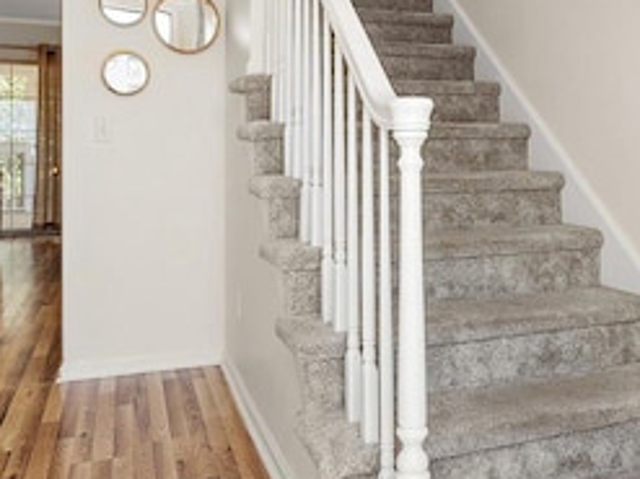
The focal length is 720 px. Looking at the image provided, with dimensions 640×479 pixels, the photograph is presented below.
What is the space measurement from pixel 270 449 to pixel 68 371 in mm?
1386

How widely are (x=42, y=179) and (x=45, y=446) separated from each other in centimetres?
678

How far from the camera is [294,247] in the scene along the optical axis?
6.79 ft

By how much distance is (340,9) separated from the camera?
5.77ft

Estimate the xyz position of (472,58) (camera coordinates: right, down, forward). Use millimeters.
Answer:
(732, -861, 3253)

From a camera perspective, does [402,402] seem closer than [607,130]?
Yes

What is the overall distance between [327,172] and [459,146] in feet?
3.15

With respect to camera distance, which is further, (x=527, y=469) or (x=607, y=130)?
(x=607, y=130)

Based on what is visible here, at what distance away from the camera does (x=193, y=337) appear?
365cm

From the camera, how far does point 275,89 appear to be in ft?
8.52

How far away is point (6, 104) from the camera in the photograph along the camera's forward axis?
8.86 meters

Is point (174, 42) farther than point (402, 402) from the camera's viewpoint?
Yes

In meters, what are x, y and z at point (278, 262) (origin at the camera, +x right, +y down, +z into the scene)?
(-0.10, 0.05, 2.05)

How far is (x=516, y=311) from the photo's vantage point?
2.10 meters

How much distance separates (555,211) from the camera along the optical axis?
102 inches

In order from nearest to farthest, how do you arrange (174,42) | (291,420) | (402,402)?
(402,402)
(291,420)
(174,42)

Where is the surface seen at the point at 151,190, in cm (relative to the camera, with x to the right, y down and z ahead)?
(-75, -25, 352)

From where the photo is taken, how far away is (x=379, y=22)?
3.35m

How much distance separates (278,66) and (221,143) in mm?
1094

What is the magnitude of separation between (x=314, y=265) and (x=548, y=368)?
2.47ft

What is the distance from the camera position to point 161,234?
11.7 ft

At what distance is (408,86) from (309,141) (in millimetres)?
997

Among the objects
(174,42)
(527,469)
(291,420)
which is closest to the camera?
(527,469)
